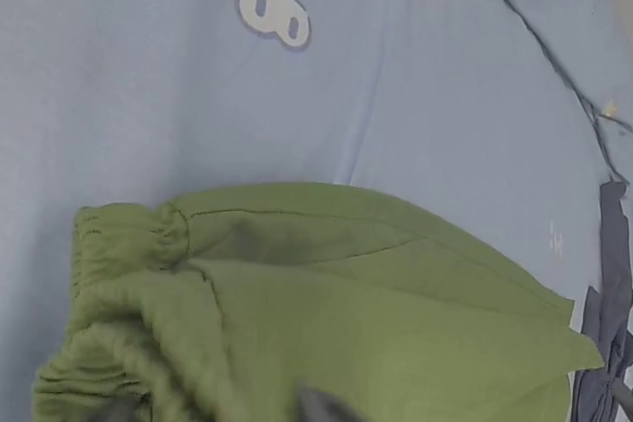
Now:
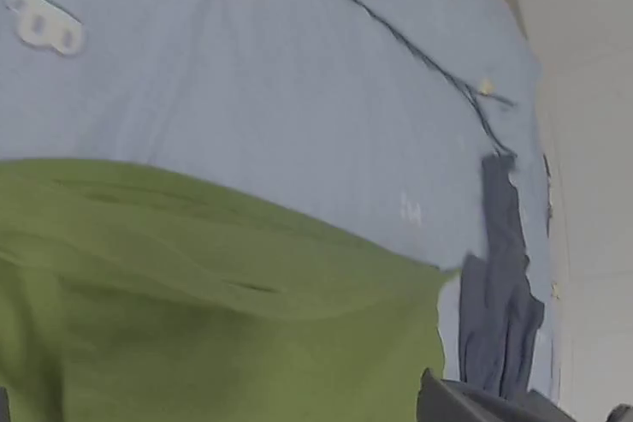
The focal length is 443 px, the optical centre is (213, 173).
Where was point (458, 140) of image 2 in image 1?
[587, 166]
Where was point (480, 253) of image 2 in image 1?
[597, 286]
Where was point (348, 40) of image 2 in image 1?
[511, 52]
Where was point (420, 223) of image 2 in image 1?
[561, 254]
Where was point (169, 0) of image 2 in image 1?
out of view
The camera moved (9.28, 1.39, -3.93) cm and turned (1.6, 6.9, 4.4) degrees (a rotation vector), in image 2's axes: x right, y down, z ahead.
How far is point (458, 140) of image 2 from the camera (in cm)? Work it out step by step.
In image 1: (587, 166)
Lens distortion: too large to triangulate
Depth ≈ 61.1 cm
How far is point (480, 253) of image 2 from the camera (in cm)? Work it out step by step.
In image 1: (597, 286)
Lens distortion: too large to triangulate
Depth ≈ 58.1 cm
